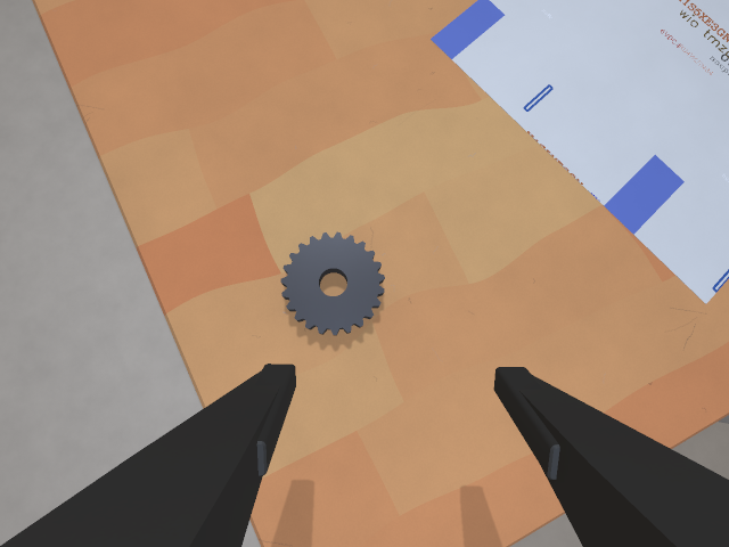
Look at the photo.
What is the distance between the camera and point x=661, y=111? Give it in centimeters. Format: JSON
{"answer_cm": 24.2}
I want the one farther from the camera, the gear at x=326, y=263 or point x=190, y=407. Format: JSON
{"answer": "point x=190, y=407"}
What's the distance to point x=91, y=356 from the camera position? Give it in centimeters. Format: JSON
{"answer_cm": 77.3}
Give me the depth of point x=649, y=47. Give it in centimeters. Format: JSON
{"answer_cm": 25.0}
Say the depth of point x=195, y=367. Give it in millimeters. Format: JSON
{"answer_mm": 203}
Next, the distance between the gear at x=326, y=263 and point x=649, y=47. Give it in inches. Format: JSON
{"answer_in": 9.2}
